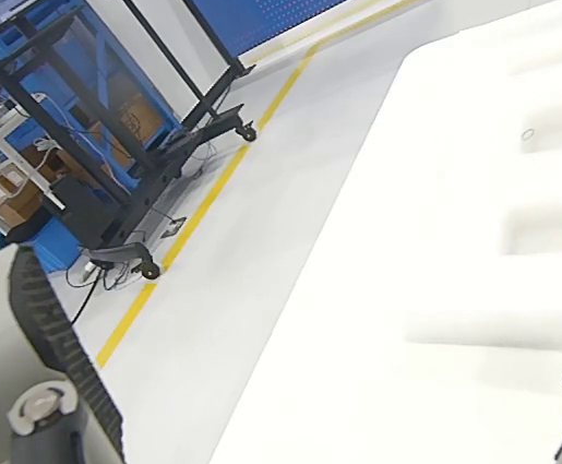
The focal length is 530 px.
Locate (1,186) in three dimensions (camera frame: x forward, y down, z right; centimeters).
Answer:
(320.4, -26.3, -162.0)

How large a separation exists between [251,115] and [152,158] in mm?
666

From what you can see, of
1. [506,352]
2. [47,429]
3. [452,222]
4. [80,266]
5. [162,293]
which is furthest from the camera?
[80,266]

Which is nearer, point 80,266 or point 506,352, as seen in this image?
point 506,352

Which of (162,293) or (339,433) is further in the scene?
(162,293)

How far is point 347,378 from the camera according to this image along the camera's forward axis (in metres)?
0.372

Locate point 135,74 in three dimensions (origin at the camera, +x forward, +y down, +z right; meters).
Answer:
(3.355, -0.957, -0.882)

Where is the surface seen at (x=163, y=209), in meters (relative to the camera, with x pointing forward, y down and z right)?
(2.910, -0.120, -0.630)

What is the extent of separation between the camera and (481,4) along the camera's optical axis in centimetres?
249.0

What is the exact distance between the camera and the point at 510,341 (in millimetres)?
314

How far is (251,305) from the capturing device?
5.688 feet

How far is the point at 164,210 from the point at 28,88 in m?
0.834

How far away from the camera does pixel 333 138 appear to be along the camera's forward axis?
233.7cm

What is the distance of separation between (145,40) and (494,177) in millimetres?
3475

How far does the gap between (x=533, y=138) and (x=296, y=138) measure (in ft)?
7.281

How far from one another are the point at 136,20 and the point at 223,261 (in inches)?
81.86

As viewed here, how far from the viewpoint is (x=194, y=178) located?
9.770 feet

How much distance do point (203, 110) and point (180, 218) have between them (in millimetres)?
1153

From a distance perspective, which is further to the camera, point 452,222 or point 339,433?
point 452,222

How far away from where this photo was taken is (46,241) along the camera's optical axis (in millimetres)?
2923

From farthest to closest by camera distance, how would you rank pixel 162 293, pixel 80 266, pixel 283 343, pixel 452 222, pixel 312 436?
pixel 80 266 → pixel 162 293 → pixel 283 343 → pixel 452 222 → pixel 312 436

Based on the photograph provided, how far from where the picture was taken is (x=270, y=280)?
5.818 feet

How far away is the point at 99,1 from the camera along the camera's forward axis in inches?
127.06
